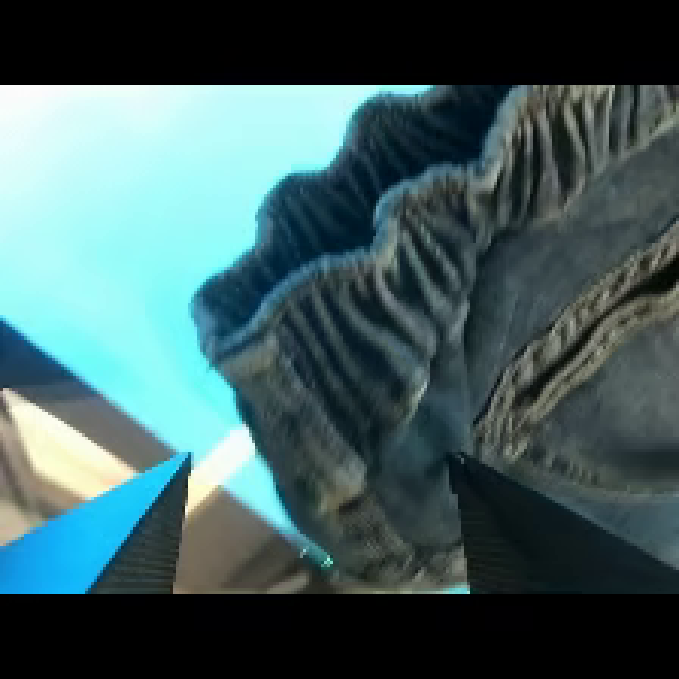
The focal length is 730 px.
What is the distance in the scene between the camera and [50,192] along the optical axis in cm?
17.1
